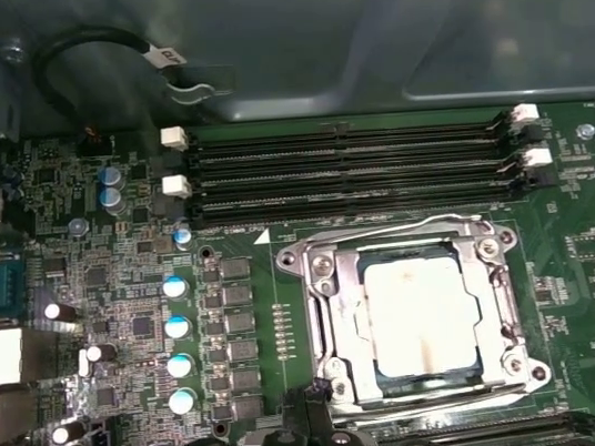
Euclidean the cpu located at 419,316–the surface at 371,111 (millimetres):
94
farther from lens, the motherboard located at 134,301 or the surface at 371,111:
surface at 371,111
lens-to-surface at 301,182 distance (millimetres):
188
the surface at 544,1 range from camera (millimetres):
152
